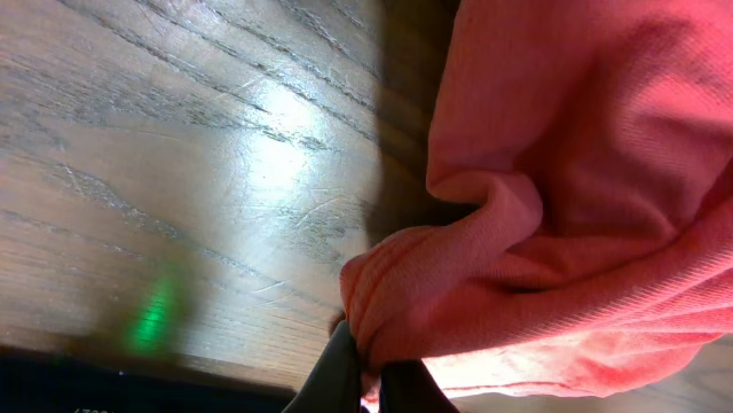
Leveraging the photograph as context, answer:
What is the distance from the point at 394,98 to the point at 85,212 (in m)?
0.103

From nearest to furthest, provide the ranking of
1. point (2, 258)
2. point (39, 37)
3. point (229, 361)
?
point (39, 37) → point (2, 258) → point (229, 361)

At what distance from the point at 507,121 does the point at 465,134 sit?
0.035 feet

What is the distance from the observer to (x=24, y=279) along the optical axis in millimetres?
141

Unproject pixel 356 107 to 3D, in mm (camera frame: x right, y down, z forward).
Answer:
(-3, -25, 95)

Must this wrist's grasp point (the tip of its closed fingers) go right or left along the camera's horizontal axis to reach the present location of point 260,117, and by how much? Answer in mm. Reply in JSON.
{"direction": "left", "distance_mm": 27}

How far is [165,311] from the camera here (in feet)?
0.537

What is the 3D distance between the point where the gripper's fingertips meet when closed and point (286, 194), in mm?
49

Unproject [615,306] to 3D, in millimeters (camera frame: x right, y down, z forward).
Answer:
(60, 24, 89)

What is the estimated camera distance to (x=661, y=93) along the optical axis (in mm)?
80

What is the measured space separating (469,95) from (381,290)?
4.9cm

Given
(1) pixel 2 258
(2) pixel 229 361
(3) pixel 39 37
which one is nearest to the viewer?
(3) pixel 39 37

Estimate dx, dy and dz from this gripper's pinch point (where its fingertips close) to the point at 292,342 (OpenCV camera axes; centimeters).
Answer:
(-3.9, 3.6, 9.8)

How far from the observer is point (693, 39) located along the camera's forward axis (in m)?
0.076

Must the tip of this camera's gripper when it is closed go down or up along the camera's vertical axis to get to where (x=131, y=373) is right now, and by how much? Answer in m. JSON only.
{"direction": "down", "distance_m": 0.062}

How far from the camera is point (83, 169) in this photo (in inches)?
4.10

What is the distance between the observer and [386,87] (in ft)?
0.300

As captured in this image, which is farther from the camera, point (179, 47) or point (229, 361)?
point (229, 361)

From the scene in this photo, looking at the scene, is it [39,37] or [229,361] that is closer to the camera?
[39,37]

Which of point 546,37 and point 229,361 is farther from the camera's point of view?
point 229,361

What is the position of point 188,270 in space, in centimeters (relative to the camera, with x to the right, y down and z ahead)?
(-6.9, 2.4, 14.2)

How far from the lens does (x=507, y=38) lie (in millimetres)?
78

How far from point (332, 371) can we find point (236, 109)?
6.6cm

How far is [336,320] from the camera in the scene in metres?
0.178

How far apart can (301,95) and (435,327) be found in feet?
0.210

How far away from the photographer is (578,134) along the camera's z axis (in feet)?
0.298
